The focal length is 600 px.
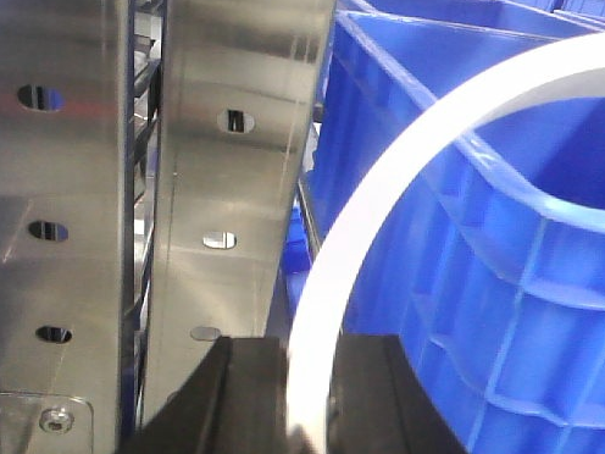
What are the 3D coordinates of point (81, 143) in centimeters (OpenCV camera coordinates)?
(-7.2, -2.7, 19.4)

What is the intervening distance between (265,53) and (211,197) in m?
0.051

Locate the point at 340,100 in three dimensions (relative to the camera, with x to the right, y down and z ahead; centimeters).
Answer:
(2.4, -7.9, 37.2)

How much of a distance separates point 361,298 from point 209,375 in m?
0.298

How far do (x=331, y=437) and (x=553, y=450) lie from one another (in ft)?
0.544

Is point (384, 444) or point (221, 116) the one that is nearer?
point (384, 444)

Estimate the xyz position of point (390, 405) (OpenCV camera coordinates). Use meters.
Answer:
(0.013, 0.026, 0.090)

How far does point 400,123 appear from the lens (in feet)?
0.797

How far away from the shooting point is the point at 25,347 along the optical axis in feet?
0.749

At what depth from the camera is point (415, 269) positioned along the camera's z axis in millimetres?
275

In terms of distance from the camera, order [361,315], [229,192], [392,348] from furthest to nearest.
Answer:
[361,315], [229,192], [392,348]

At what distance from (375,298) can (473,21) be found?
568 millimetres

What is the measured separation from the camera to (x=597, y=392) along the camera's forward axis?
20.4 cm

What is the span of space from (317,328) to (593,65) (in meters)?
0.075

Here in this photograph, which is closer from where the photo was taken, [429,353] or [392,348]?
[392,348]

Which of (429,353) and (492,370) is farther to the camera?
(429,353)

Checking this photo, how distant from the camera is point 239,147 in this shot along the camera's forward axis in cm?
20.4

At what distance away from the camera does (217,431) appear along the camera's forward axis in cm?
8.6

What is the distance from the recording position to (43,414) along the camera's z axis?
0.862 ft

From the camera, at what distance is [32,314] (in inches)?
8.60

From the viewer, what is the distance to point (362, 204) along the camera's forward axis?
11.6 cm

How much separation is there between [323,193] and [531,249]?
0.380 meters

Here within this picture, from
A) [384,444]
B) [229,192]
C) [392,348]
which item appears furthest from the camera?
[229,192]
